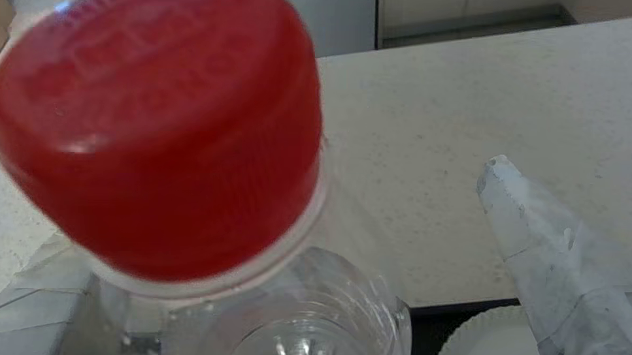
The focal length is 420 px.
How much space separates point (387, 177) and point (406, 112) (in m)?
0.06

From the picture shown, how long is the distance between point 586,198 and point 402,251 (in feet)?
0.39

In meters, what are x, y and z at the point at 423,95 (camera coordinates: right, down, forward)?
(0.080, -0.061, 0.326)

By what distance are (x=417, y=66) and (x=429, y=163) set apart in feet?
0.31

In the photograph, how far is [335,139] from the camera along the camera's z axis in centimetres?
30.4

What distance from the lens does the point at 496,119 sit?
1.016 ft

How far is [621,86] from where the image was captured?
0.32m

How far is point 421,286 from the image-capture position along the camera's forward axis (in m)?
0.24

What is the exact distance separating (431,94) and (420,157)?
5.9cm

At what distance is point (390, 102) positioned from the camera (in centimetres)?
32.4

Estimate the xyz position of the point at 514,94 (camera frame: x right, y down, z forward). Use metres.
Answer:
(0.145, -0.061, 0.323)

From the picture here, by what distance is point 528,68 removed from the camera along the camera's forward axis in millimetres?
337

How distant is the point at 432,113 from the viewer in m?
0.32

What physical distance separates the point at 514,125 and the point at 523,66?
6.2 cm

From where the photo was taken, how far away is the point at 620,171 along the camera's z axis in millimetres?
278

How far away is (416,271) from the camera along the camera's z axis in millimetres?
245

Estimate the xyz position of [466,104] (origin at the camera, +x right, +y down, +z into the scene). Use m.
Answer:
(0.109, -0.053, 0.319)

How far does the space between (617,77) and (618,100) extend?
0.03 meters
